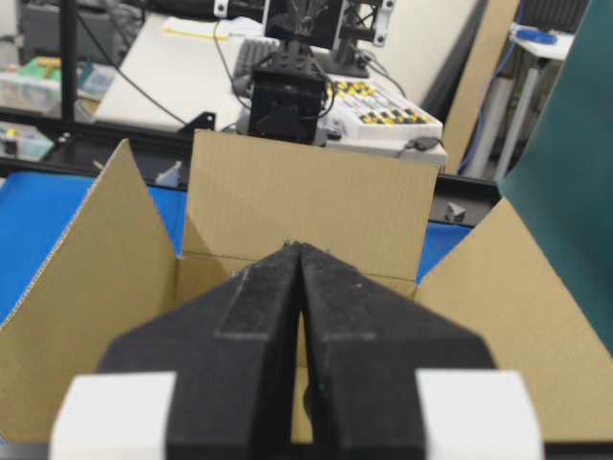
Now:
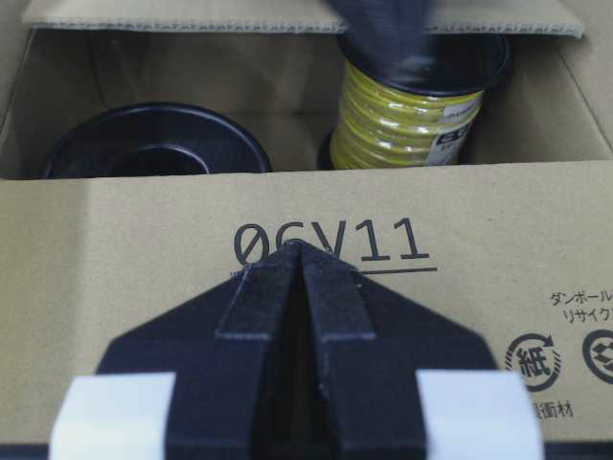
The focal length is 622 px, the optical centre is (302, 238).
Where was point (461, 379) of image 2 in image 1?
on the gripper
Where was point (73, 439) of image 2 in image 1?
on the gripper
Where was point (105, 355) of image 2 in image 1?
on the gripper
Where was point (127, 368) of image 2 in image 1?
on the gripper
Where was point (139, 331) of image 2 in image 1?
on the gripper
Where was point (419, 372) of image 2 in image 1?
on the gripper
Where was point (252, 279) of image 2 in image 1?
on the gripper
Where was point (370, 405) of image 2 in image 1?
on the gripper
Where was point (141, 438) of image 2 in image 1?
on the gripper
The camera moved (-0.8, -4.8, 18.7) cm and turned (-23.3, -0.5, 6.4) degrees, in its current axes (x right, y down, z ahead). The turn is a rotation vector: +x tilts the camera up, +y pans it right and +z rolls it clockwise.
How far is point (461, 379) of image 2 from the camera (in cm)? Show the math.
Match in image 1: it moves with the camera, so can't triangulate
Estimated depth ≈ 8.2 cm
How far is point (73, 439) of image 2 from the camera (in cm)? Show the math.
Match in image 1: it moves with the camera, so can't triangulate
Estimated depth ≈ 7.7 cm
